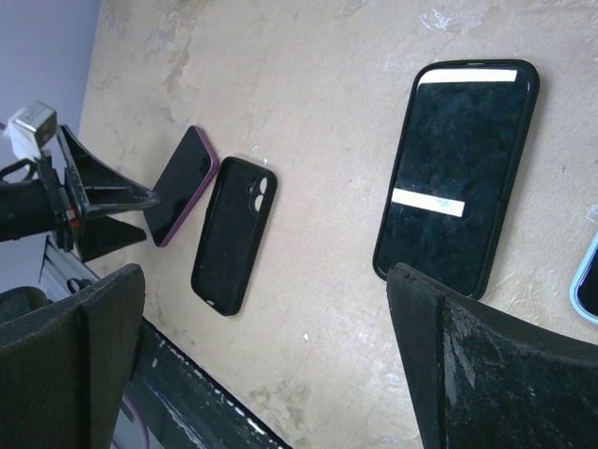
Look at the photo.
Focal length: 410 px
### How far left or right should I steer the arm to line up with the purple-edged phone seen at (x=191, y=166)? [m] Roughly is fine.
left 0.09 m

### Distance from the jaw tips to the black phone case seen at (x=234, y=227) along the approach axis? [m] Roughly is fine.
0.18 m

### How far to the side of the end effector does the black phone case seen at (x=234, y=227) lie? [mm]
left 35 mm

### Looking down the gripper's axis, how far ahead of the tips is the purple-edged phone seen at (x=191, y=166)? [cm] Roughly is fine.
26 cm

